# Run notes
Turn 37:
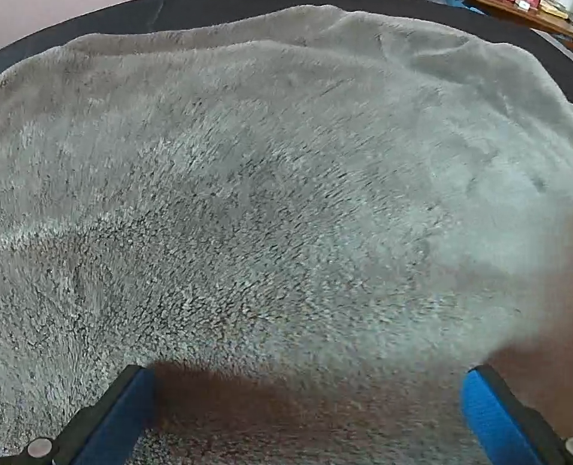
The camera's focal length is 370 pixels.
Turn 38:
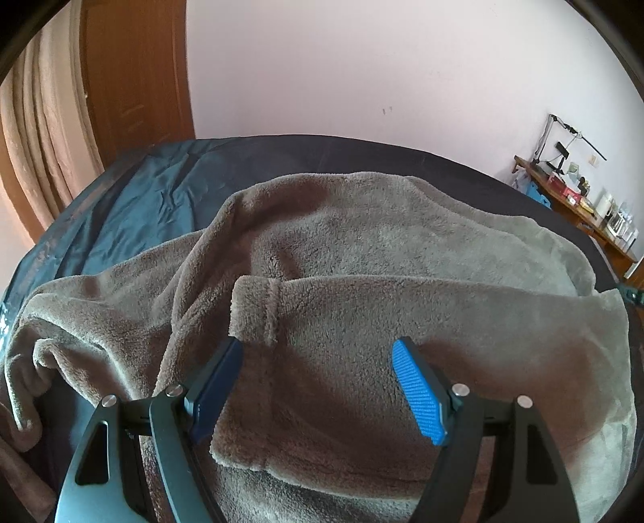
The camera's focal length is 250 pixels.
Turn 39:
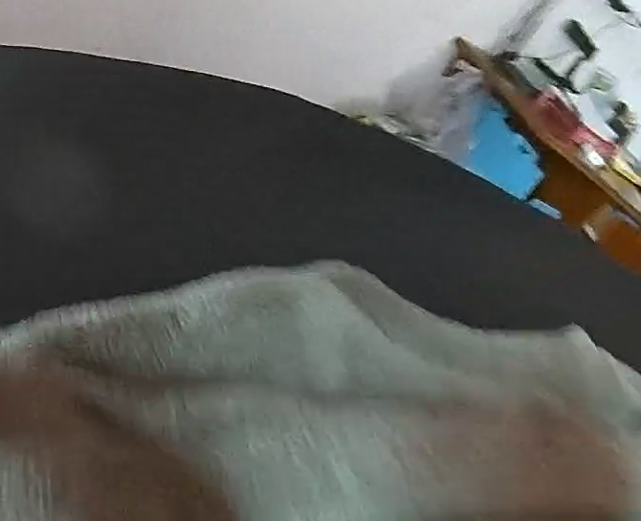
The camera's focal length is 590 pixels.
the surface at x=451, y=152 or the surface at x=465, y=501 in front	surface at x=465, y=501
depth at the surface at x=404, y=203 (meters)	0.39
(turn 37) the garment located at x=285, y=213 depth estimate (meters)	0.14
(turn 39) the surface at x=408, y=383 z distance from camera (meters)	0.21
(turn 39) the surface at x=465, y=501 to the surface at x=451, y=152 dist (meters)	1.65
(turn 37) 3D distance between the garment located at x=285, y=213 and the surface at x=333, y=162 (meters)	0.04
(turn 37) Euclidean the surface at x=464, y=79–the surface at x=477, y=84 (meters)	0.01
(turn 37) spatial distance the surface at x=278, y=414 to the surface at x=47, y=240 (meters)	0.12
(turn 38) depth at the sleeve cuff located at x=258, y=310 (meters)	0.13
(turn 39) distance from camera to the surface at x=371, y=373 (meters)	0.20
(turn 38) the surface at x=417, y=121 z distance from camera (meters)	1.17
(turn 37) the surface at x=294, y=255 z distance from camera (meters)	0.13
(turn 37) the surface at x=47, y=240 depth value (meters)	0.13
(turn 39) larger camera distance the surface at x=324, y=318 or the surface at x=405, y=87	surface at x=405, y=87
